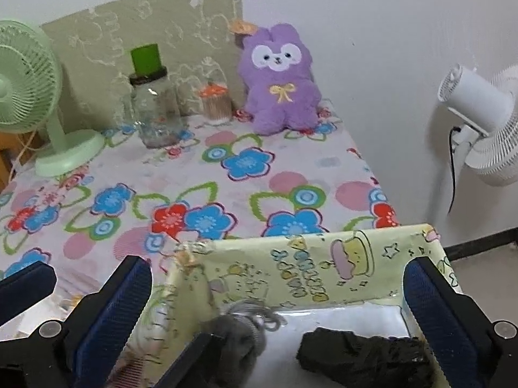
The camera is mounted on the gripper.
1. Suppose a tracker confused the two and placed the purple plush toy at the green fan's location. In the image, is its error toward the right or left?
left
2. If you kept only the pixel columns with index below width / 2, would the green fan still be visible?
yes
